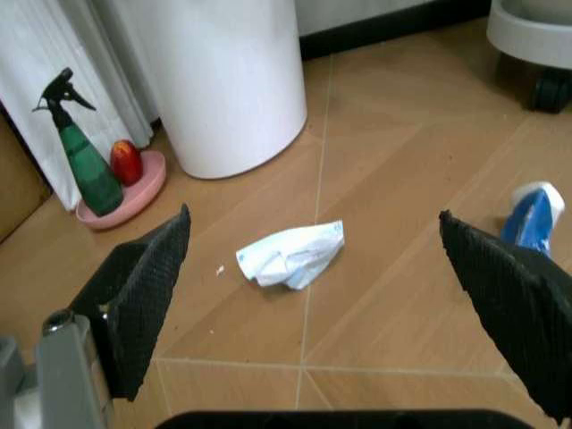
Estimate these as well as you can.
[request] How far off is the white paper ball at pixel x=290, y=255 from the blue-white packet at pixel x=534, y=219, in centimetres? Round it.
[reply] About 29 centimetres apart.
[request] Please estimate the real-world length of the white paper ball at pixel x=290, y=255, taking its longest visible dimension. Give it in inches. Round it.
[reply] around 6 inches
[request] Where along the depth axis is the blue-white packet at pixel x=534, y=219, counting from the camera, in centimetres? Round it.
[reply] Its depth is about 32 centimetres.
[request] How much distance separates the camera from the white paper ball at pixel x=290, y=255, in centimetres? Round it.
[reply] It's roughly 42 centimetres from the lens.
